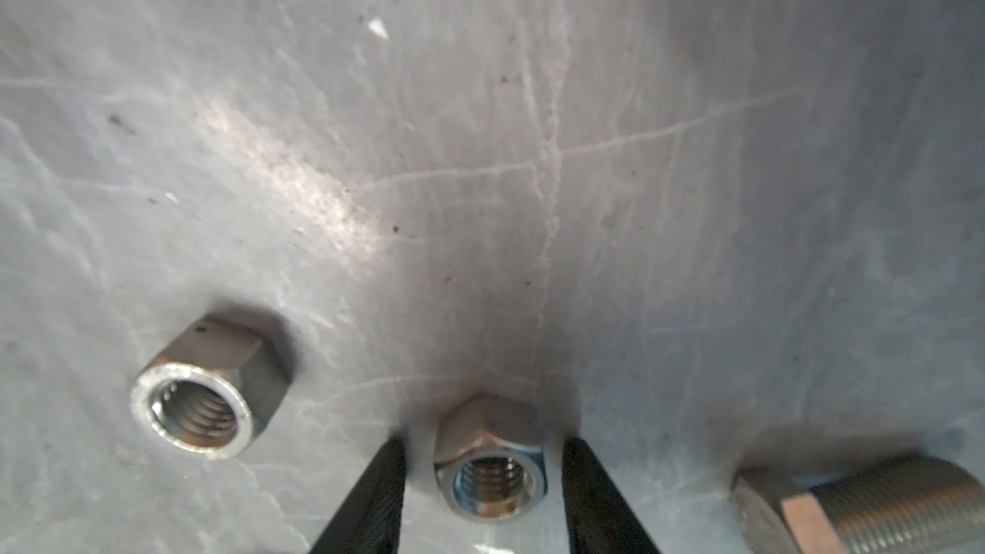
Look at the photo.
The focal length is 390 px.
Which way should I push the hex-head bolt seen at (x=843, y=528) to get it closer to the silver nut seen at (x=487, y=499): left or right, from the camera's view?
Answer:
left
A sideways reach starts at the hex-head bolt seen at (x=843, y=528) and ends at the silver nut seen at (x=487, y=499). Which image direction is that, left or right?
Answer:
left
